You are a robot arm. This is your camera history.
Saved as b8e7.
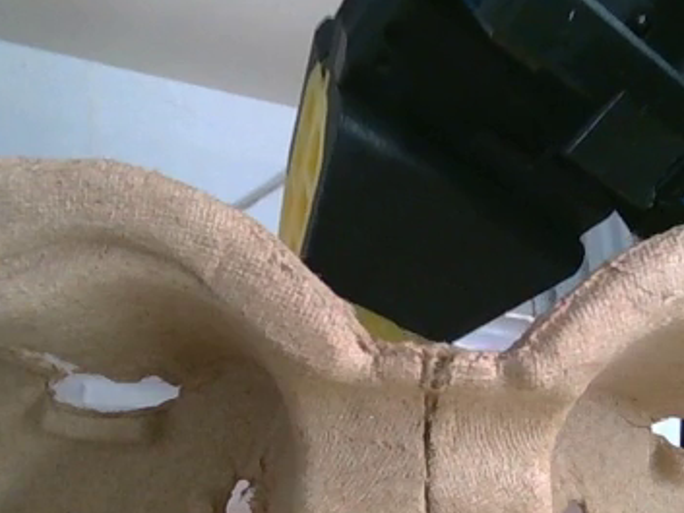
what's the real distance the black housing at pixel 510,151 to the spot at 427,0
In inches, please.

1.2

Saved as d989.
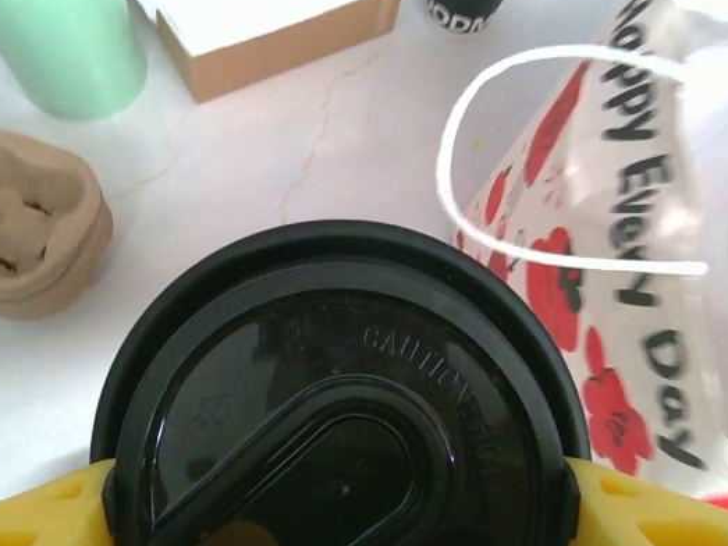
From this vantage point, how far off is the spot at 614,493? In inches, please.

3.2

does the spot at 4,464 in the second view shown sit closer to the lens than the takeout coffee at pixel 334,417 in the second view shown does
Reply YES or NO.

NO

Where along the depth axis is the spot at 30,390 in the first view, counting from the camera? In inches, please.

4.4

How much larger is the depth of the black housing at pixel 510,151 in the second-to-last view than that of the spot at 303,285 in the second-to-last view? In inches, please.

2.3

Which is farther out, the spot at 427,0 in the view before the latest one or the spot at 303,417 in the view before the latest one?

spot at 427,0 in the view before the latest one

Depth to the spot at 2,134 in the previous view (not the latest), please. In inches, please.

20.9

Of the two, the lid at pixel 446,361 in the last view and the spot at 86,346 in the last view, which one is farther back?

spot at 86,346 in the last view

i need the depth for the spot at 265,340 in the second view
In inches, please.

3.7

